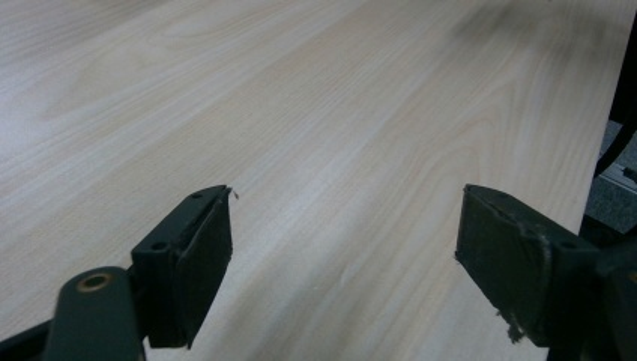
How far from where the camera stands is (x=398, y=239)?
5.77 inches

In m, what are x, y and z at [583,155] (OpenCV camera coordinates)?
(0.160, -0.015, 0.196)

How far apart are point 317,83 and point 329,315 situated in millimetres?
136

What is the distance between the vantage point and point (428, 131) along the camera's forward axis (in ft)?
0.624

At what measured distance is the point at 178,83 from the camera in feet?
0.612

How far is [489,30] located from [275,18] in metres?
0.177

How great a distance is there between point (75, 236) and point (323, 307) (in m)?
0.102

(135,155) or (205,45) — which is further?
(205,45)

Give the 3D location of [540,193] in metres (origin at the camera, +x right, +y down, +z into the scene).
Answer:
(0.119, 0.007, 0.174)

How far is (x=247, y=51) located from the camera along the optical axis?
8.34 inches

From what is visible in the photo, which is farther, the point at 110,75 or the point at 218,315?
the point at 110,75

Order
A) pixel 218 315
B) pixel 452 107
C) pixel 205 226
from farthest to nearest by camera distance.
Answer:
pixel 452 107 > pixel 218 315 > pixel 205 226

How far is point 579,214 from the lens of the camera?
0.168 meters

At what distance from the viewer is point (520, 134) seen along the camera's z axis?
0.653 feet

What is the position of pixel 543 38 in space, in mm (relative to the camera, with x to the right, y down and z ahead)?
(190, -121, 274)

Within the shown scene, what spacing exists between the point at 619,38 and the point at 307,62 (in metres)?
0.291

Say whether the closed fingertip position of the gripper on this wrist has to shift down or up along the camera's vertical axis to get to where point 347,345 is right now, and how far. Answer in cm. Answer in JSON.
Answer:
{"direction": "down", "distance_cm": 5.3}

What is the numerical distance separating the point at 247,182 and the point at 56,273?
79mm

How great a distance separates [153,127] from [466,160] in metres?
0.168

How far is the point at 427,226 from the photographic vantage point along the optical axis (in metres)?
0.153

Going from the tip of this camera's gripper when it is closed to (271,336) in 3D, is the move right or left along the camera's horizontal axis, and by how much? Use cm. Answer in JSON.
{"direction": "left", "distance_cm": 2.7}

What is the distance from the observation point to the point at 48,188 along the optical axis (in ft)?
0.455

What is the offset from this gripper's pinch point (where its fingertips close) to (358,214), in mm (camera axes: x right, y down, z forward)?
(9, 8, 38)

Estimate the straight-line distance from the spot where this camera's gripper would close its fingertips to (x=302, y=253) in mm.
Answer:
37

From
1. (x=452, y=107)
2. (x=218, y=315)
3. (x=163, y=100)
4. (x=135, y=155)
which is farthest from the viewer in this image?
(x=452, y=107)

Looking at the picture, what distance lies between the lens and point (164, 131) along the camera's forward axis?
16.5 centimetres

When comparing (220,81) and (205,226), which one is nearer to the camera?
(205,226)
